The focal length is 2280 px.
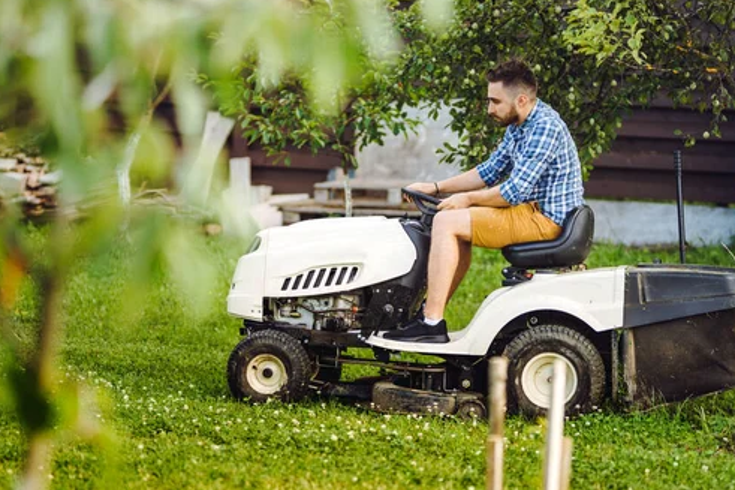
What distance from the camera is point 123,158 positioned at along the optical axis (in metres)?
4.18

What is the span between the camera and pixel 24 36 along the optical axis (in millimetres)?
3895

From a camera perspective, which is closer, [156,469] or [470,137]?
[156,469]

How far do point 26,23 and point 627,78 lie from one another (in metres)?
7.61

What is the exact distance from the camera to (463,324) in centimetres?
1334

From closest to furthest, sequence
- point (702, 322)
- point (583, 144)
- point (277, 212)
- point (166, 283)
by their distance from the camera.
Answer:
1. point (702, 322)
2. point (583, 144)
3. point (166, 283)
4. point (277, 212)

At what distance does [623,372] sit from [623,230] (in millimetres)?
9715

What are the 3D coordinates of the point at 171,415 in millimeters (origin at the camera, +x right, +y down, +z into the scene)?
(-818, 711, 9497)

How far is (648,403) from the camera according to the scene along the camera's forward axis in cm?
954

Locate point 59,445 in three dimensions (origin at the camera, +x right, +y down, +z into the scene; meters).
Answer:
(-1.14, 0.74, 8.43)

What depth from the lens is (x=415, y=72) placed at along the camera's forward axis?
12464 millimetres

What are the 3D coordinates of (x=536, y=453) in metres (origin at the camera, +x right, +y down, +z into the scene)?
(0.63, 0.77, 8.43)

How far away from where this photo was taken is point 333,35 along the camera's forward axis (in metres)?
4.28

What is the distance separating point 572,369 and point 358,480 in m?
1.92

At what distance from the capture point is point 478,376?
9995 mm

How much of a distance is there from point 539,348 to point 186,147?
5402 millimetres

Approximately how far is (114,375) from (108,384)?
586 millimetres

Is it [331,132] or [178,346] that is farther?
[331,132]

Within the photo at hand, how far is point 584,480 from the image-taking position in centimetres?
799

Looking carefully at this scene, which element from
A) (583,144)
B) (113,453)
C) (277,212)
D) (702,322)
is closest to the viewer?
(113,453)

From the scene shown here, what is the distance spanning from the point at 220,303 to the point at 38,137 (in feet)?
33.9

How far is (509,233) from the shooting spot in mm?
9701

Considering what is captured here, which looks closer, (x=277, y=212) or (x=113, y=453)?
(x=113, y=453)
